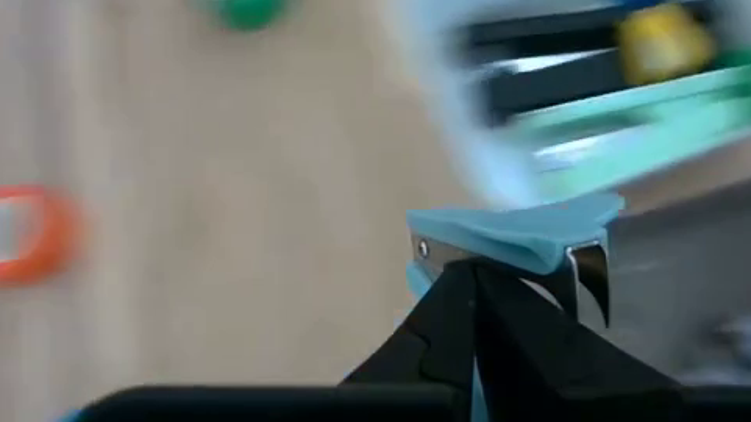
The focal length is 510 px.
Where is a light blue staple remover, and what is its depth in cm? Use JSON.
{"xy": [545, 239], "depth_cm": 10.0}
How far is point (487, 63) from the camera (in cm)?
29.7
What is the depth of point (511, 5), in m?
0.303
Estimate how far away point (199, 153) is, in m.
0.341
